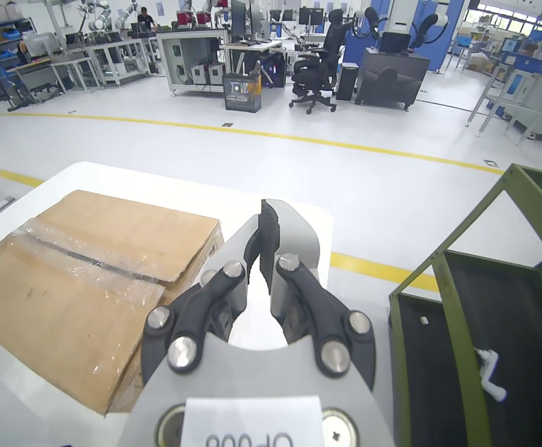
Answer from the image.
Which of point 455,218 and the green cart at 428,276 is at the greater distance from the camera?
Point 455,218.
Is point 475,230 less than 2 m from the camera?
Yes.
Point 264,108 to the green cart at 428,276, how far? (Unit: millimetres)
Roughly 2636 mm.
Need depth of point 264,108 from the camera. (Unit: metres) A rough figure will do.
Roughly 2.75 m.
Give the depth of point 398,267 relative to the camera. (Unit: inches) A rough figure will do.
Roughly 42 in.
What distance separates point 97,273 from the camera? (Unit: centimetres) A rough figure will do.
Roughly 24 cm.
